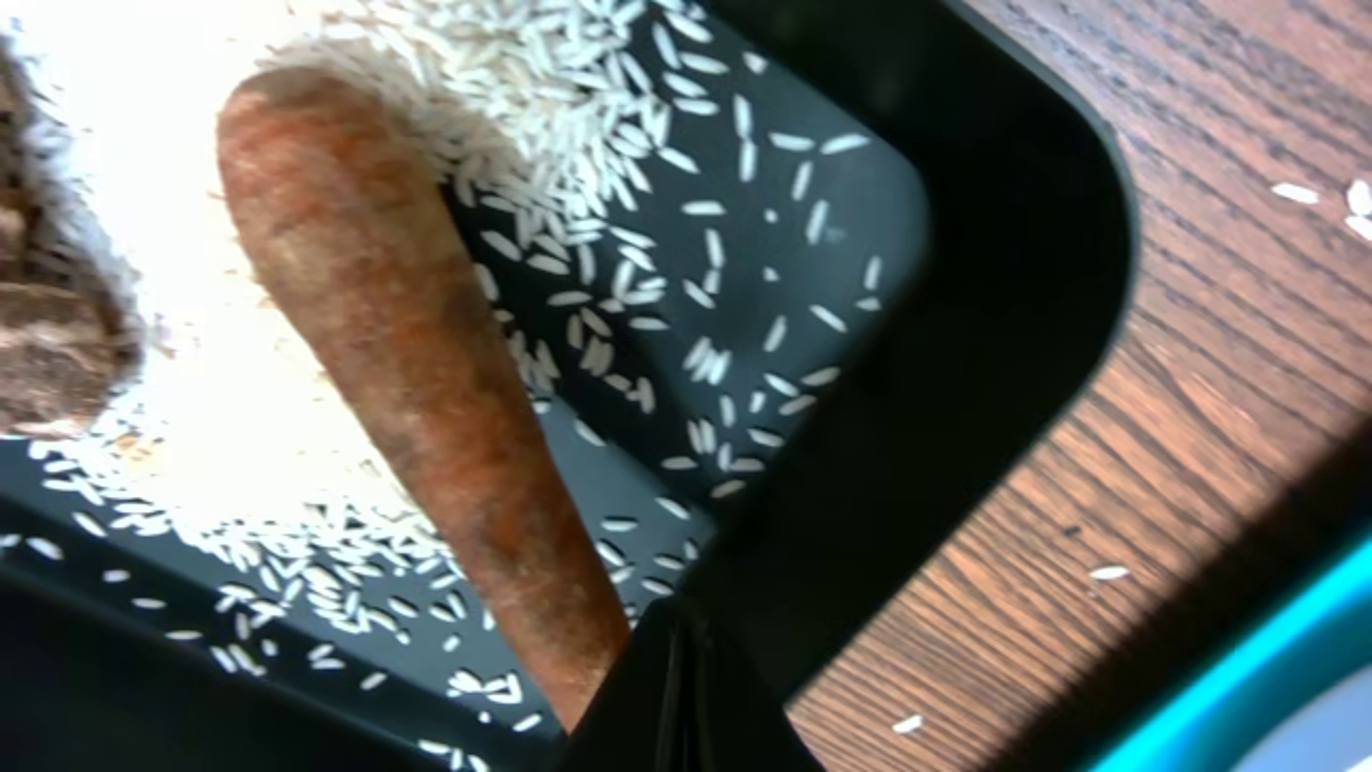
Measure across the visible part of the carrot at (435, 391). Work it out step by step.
True span ≈ 2.2 cm
Opposite edges: (362, 426), (509, 356)
Span in the image = √((509 − 362)² + (426 − 356)²) = 163 px
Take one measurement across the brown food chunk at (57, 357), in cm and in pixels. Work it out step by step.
True span ≈ 2.5 cm
Opposite edges: (57, 290), (57, 438)
Span in the image = 438 − 290 = 148 px
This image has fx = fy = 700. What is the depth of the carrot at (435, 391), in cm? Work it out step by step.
Distance = focal length × true span / span in the image = 700 × 2.2 / 163 = 9.4 cm
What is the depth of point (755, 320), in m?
0.120
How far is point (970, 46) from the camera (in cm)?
7.2
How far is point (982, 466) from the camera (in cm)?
8.7
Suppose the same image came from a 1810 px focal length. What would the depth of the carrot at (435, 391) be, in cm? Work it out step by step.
Distance = focal length × true span / span in the image = 1810 × 2.2 / 163 = 24.4 cm
